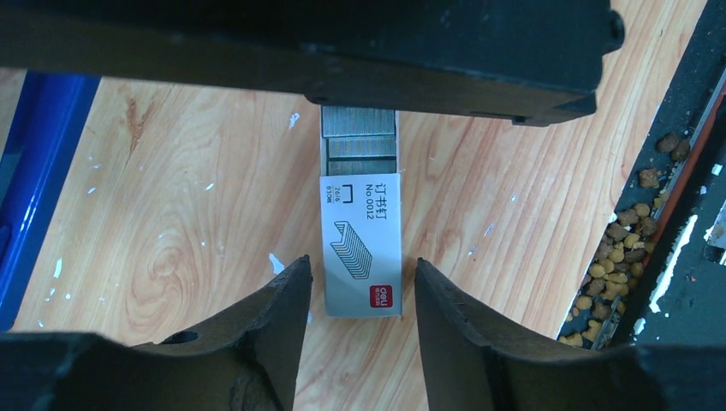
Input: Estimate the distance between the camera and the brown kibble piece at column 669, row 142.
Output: I'd estimate 164 mm.
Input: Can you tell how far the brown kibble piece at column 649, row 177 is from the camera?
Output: The brown kibble piece at column 649, row 177 sits about 164 mm away.
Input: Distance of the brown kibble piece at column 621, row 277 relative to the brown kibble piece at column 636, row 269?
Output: Roughly 8 mm.
